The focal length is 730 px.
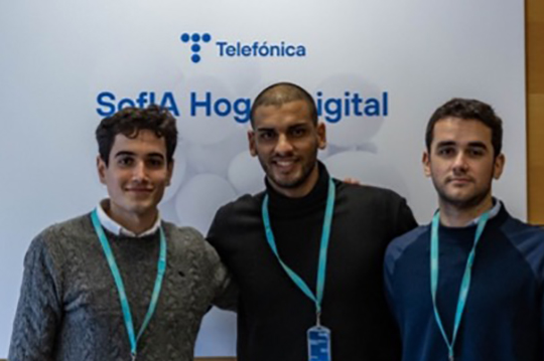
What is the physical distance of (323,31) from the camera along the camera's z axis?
9.39 ft

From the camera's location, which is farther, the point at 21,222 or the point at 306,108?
the point at 21,222

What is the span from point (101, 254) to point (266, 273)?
0.53m

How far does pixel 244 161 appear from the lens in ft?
9.39

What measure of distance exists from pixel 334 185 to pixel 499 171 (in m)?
0.52

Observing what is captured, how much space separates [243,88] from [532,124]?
1160 mm

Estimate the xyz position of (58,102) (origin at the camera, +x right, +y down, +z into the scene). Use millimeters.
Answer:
(-824, -304, 2807)

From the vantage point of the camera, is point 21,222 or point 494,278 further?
point 21,222

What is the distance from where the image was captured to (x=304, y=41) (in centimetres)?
286

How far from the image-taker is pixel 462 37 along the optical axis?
288 centimetres

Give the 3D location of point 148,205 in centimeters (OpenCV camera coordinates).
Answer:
(-36, 7, 214)

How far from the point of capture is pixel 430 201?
288 cm

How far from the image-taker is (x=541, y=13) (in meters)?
2.95

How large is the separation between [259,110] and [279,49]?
576mm

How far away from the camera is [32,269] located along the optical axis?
6.84ft

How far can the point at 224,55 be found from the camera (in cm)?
285

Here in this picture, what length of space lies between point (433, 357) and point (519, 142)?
1153 millimetres

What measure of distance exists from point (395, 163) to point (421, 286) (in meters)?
0.82

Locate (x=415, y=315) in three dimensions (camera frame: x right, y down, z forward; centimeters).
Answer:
(42, 39, 214)

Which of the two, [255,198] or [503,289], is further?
[255,198]

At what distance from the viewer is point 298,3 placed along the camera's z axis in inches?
113
